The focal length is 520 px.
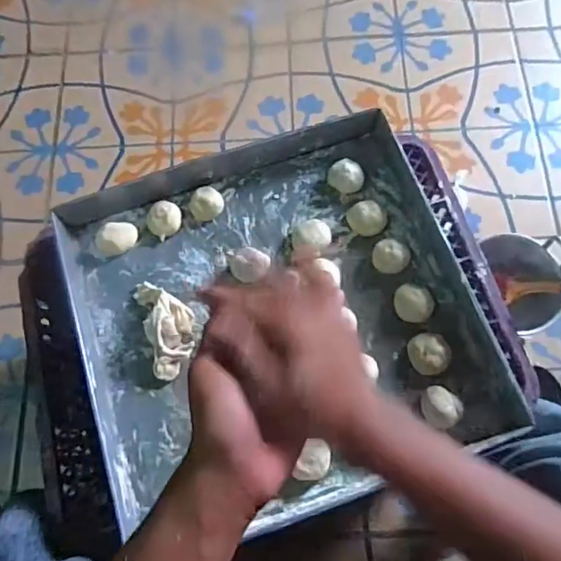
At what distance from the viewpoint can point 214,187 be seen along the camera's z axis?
2.358 feet

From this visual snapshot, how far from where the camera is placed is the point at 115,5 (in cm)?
121.1

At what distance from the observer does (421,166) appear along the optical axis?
731mm

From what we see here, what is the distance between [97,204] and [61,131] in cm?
49.7

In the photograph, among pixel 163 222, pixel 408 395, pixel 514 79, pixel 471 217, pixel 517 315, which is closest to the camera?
pixel 408 395

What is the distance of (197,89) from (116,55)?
0.221 meters

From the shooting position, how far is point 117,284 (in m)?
0.680

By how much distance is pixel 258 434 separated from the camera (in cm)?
32.7

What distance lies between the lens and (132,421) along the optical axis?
62.6 centimetres

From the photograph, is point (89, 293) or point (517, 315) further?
point (517, 315)

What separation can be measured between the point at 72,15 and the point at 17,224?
0.533 metres

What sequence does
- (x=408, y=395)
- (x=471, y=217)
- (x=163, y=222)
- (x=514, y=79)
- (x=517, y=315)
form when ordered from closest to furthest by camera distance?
(x=408, y=395) → (x=163, y=222) → (x=517, y=315) → (x=471, y=217) → (x=514, y=79)

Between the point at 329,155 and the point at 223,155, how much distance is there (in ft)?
0.479

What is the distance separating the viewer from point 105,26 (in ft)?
3.934

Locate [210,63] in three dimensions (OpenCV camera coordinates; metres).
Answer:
(-0.153, -0.474, 1.139)

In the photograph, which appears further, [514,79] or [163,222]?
[514,79]

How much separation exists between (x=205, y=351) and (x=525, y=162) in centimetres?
94.1

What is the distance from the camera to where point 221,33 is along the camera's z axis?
3.787ft

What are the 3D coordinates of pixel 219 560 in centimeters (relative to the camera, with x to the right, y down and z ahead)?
(-3.8, 17.2, 32.0)

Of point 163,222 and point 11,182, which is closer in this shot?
point 163,222

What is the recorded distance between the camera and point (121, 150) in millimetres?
1069

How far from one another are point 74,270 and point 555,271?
75.0cm

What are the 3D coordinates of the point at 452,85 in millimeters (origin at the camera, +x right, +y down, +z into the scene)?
(369, -419, 1117)
